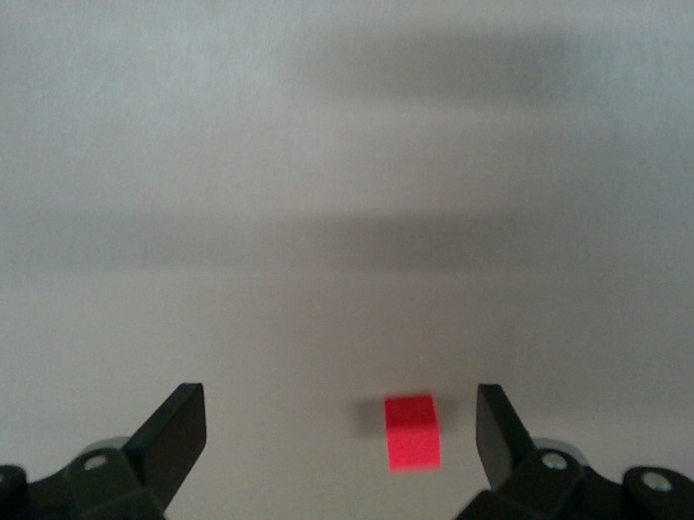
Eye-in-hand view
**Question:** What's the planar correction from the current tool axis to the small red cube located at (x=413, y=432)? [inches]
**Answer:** 1.5 inches right, 3.1 inches down

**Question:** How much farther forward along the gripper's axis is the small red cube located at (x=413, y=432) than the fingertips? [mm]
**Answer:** 134 millimetres

